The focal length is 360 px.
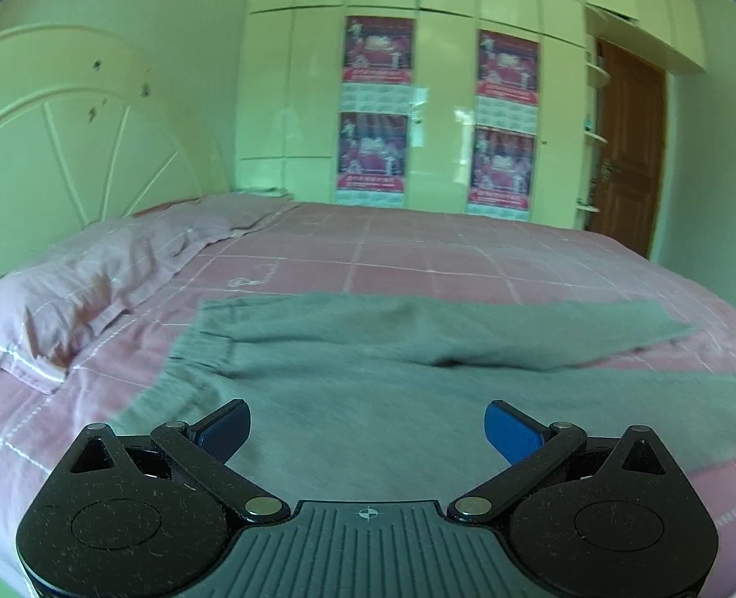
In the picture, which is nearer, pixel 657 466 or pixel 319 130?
pixel 657 466

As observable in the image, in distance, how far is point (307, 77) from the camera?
1.62 metres

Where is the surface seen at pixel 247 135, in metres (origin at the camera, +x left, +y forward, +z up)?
(0.653, 1.750, 0.905)

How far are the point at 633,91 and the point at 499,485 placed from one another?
10.169ft

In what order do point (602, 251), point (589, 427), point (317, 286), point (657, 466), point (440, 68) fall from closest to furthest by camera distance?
point (657, 466), point (589, 427), point (317, 286), point (602, 251), point (440, 68)

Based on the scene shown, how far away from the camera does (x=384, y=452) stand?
0.796 ft

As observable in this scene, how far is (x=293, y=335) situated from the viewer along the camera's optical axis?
0.38 metres

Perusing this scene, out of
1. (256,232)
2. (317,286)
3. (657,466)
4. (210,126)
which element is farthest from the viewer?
(210,126)

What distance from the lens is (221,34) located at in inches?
50.08

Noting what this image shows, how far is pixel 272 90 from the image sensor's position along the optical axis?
1650 mm

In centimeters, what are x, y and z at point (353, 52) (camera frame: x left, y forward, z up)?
(7.2, 157.0, 130.1)

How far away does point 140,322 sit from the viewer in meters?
0.43

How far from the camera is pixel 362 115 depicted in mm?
1716

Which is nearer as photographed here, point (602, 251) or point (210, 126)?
point (602, 251)

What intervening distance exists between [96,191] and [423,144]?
1544 mm

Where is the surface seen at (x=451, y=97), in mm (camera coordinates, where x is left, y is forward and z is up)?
(-443, 1665, 1075)

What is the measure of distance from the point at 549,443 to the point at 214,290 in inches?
22.14

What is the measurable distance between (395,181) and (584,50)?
148.1 centimetres

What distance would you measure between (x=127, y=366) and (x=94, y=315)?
144 mm

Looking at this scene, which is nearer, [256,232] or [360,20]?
[256,232]

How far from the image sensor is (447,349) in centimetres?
35.7

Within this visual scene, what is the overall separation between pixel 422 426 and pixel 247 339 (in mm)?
207

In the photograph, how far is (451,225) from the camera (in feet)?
3.71
